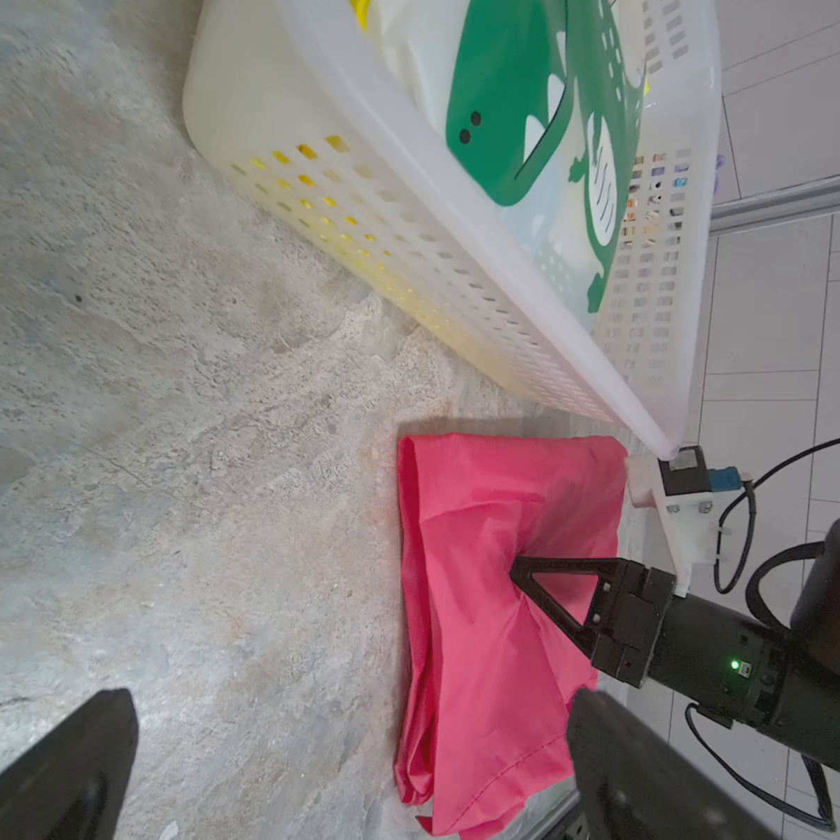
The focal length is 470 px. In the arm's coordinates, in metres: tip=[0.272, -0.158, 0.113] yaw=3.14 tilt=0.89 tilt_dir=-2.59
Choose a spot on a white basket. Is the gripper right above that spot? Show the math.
White basket: pixel (305, 124)
Where the gripper would land: (148, 577)
Offset right in the image: about 0.007 m
Offset up in the image: about 0.118 m
Image right, in the arm's axes = (cos(yaw), sin(yaw)) = (cos(3.14), sin(3.14)) = (-1.000, 0.002)
Image up, in the arm's axes = (-sin(yaw), cos(yaw)) = (-0.002, -1.000)
Move = offset right * image right + offset up * image up = 0.007 * (-1.000, 0.002) + 0.118 * (-0.002, -1.000) = (-0.007, -0.118) m
Target = tip + move = (0.272, -0.158) + (-0.007, -0.118) = (0.265, -0.276) m
Length of the move = sqrt((-0.007)^2 + (-0.118)^2) = 0.118 m
Lined up (within 0.02 m)? 0.118 >= 0.02, so no
